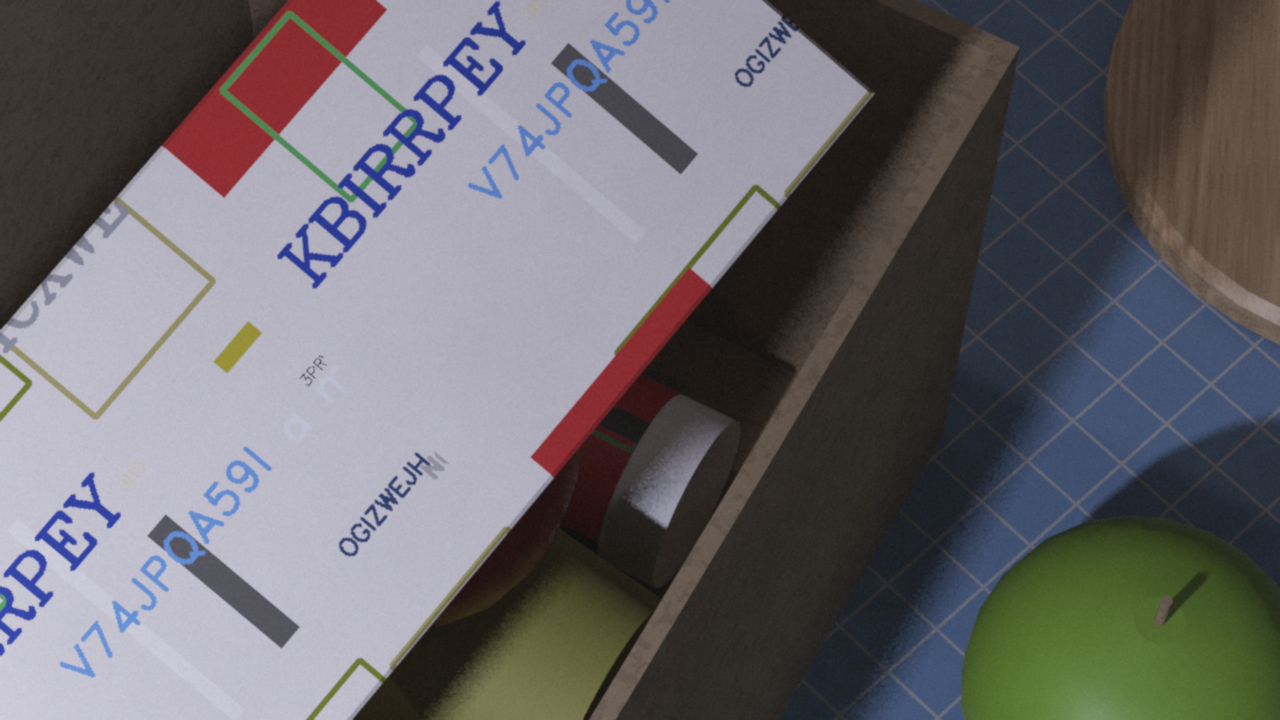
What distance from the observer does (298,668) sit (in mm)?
648

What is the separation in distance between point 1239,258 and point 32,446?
375 millimetres

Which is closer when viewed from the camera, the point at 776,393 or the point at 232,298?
the point at 232,298

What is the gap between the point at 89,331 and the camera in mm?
648

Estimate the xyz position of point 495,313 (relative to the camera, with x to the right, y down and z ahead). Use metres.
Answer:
(-0.026, -0.008, 0.659)

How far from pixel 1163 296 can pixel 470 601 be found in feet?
0.831

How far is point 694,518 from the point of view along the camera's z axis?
866mm

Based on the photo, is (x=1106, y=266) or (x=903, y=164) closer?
(x=903, y=164)

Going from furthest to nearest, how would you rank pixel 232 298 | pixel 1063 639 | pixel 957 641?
pixel 957 641 > pixel 1063 639 > pixel 232 298

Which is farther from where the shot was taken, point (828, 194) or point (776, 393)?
point (776, 393)

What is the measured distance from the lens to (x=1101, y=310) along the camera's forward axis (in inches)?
36.20

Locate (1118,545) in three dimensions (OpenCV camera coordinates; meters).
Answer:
(0.107, 0.042, 0.810)

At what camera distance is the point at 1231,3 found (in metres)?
0.950

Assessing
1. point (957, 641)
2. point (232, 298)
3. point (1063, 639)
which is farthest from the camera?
point (957, 641)

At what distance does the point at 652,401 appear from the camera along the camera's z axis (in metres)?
0.852

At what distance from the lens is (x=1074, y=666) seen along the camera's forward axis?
794mm

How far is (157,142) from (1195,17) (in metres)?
0.275

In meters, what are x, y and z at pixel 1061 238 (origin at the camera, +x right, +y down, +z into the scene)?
(0.109, -0.031, 0.930)

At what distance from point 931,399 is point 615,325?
0.688ft

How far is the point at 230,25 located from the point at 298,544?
26.9 cm

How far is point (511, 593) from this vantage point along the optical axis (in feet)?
2.591

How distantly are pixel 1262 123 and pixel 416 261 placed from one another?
1.126 feet

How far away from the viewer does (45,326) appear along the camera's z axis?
2.122ft
